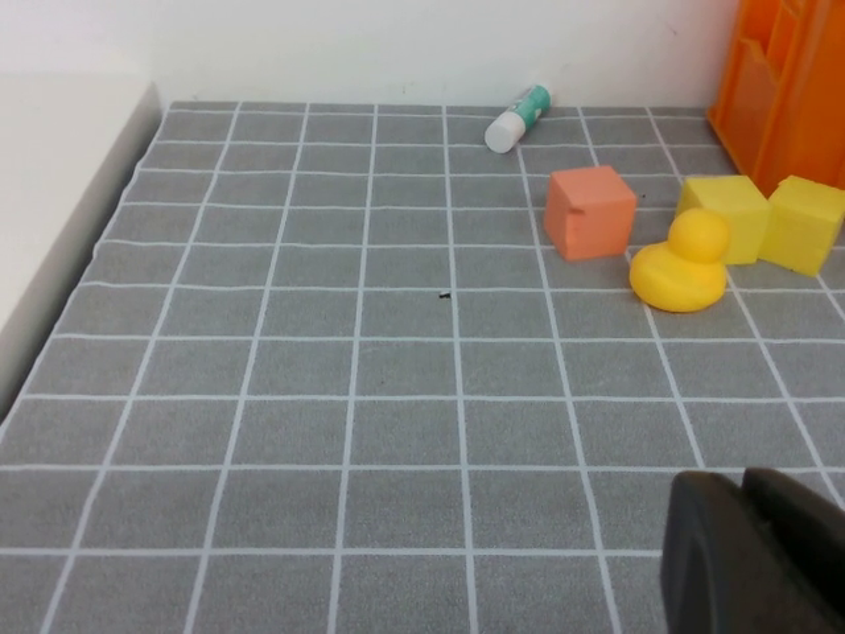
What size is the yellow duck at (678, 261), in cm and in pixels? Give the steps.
Physical size ≈ 5.4 cm
Edges: (675, 312), (682, 213)
Apparent size = √((682 - 675)² + (312 - 213)²) = 99 px
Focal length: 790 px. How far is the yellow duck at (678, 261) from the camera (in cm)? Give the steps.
Depth = focal length × physical size / apparent size = 790 × 5.4 / 99 = 43.1 cm
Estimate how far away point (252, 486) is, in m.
0.337
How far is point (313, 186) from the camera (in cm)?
53.0
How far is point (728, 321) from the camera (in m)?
0.421
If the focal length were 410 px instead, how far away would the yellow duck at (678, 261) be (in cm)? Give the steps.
Depth = focal length × physical size / apparent size = 410 × 5.4 / 99 = 22.4 cm
